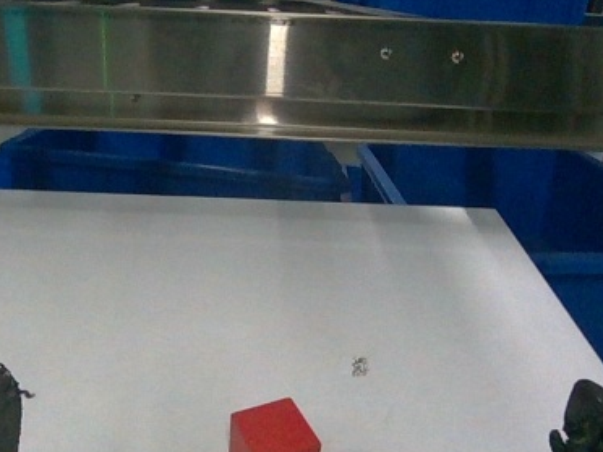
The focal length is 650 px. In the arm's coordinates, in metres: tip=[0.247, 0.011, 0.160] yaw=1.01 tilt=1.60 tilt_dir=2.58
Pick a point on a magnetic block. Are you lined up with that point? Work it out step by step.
Magnetic block: pixel (276, 451)
Spot straight below the gripper: below the picture
Gap right in the picture: about 0.016 m
Gap up in the picture: about 0.151 m
Picture right, in the arm's axes = (cos(yaw), sin(yaw)) = (cos(1.01), sin(1.01)) = (0.532, 0.847)
Picture up, in the arm's axes = (-sin(yaw), cos(yaw)) = (-0.847, 0.532)
Move = gap right * picture right + gap up * picture up = 0.016 * (0.532, 0.847) + 0.151 * (-0.847, 0.532) = (-0.119, 0.094) m
Goal = tip + move = (0.247, 0.011) + (-0.119, 0.094) = (0.128, 0.105) m
Length of the move = sqrt((-0.119)^2 + 0.094^2) = 0.152 m
Lined up (within 0.02 m)? 0.152 >= 0.02, so no
